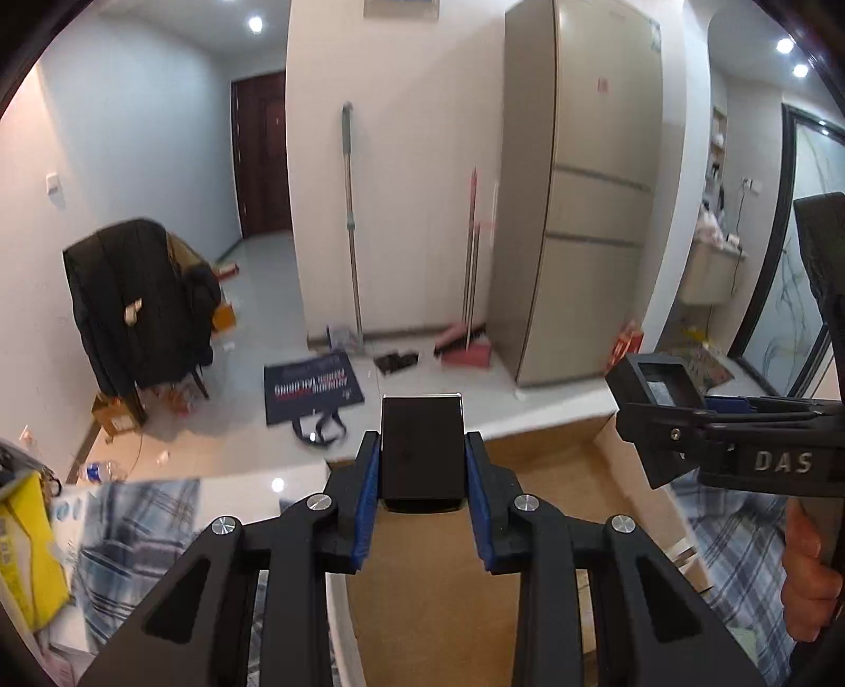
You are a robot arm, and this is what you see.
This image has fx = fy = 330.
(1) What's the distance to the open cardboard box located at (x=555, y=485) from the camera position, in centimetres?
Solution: 23.0 cm
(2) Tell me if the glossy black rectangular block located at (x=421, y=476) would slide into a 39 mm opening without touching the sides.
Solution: Yep
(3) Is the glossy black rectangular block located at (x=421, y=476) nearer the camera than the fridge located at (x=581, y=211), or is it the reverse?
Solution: The glossy black rectangular block
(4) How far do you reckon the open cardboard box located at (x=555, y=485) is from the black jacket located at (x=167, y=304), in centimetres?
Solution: 122.5 cm
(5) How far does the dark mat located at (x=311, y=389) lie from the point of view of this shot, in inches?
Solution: 54.9 in
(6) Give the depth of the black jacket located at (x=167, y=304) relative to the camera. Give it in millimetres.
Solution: 873 mm
